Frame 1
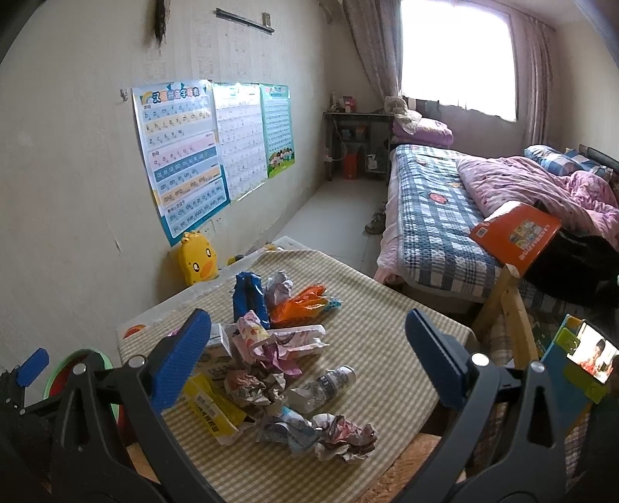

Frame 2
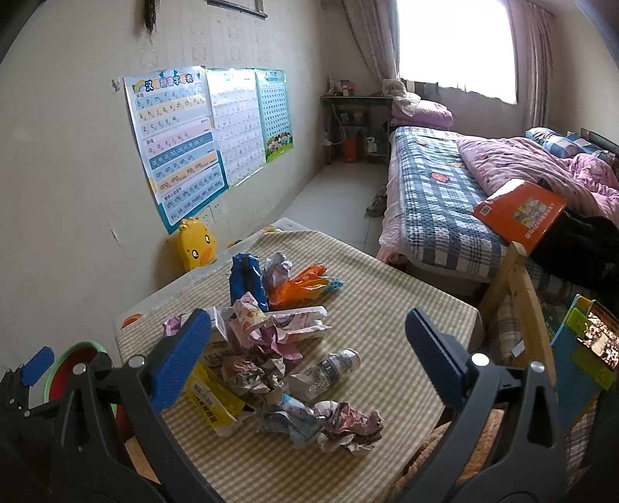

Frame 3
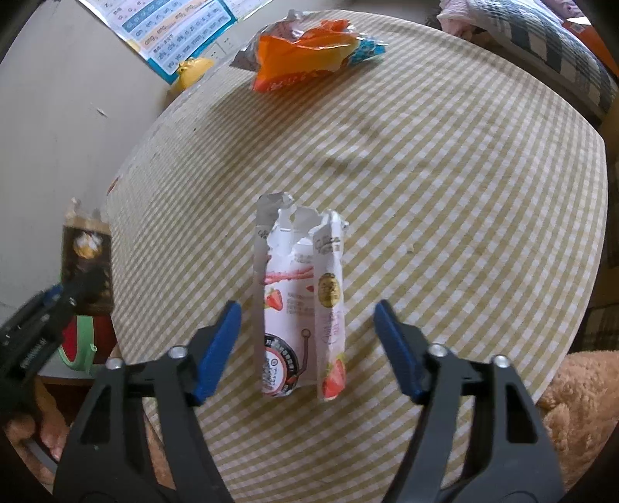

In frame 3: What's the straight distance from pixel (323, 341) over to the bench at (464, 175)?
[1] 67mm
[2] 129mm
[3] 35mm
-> [2]
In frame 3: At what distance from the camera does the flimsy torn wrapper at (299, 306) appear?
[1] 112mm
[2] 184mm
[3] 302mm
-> [1]
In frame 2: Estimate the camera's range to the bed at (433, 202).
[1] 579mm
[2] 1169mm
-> [1]
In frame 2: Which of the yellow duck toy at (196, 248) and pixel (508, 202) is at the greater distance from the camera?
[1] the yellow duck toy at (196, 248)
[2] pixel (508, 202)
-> [1]
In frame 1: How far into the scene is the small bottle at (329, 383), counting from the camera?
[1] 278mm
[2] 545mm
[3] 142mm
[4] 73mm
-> [1]
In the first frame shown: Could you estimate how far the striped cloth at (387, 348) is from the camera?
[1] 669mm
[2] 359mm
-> [2]
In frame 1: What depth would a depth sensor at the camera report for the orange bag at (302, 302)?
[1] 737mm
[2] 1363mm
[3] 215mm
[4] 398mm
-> [4]
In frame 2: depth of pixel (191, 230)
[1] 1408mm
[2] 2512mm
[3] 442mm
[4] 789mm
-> [4]
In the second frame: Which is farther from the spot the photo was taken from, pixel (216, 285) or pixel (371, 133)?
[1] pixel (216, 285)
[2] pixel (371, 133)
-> [2]
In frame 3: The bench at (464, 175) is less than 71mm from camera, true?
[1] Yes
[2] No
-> [2]
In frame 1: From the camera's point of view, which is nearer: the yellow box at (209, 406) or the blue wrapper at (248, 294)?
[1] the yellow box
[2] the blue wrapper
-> [1]
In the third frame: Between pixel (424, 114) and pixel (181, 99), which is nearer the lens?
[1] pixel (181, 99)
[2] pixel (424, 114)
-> [2]
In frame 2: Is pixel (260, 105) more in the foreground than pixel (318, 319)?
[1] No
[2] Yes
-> [1]
